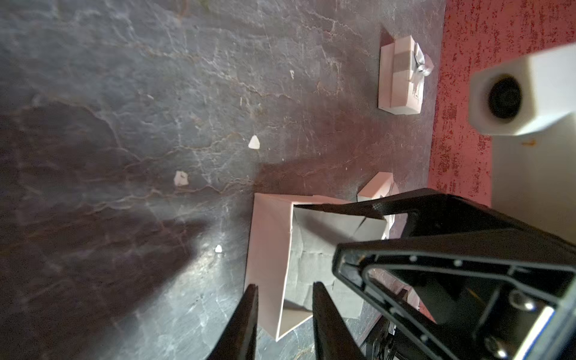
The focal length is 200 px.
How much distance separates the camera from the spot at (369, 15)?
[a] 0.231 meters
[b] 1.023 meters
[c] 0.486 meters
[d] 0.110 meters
a
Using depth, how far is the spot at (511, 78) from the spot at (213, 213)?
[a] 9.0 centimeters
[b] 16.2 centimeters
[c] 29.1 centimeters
b
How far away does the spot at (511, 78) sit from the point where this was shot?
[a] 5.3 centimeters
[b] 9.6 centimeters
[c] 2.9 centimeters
b
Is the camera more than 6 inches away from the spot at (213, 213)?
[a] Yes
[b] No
b
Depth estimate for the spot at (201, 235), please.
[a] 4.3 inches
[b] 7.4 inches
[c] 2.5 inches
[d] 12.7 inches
a
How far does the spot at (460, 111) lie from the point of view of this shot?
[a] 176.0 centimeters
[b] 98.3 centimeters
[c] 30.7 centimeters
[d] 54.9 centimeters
d
